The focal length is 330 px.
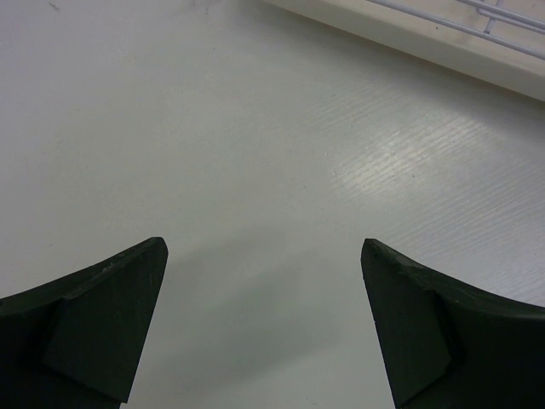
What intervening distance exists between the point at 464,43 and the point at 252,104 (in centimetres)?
15.9

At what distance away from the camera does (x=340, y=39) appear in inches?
10.67

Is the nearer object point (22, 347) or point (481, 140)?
point (22, 347)

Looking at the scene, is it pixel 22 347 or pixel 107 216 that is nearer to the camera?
pixel 22 347

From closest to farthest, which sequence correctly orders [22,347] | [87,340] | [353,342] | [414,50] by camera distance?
[22,347] < [87,340] < [414,50] < [353,342]

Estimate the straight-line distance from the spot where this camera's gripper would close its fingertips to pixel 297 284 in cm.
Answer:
13.3

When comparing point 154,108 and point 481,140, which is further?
point 154,108

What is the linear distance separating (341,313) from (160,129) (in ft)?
0.72

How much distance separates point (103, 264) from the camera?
10.9 cm

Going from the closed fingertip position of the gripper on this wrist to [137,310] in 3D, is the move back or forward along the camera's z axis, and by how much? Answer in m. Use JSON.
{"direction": "back", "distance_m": 0.029}

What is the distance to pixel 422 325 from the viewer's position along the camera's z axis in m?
0.09

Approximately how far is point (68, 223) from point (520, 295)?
14.99 inches

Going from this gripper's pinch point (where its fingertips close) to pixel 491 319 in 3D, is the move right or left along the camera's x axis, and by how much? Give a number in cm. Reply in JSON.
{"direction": "right", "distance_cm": 4.5}

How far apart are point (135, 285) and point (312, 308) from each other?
7.04 inches

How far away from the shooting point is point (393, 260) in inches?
4.40

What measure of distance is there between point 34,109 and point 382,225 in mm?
329

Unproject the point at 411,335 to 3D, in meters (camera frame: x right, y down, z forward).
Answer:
(0.039, 0.036, 0.095)

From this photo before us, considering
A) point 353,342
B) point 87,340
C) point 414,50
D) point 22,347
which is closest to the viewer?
point 22,347

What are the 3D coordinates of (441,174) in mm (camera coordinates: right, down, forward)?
(131, -27, 259)

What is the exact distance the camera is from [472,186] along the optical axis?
25.6 cm

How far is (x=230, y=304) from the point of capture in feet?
0.91

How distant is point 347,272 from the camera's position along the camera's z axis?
0.876 ft

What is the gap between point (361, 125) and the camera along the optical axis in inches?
10.54

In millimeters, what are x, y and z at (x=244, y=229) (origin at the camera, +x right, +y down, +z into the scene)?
(-25, 17, 278)

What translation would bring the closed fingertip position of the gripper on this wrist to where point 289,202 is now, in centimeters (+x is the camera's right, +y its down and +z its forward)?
(1.8, -2.2, 12.5)

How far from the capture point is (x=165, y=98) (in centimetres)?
28.9

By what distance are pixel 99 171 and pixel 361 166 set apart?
22.9cm
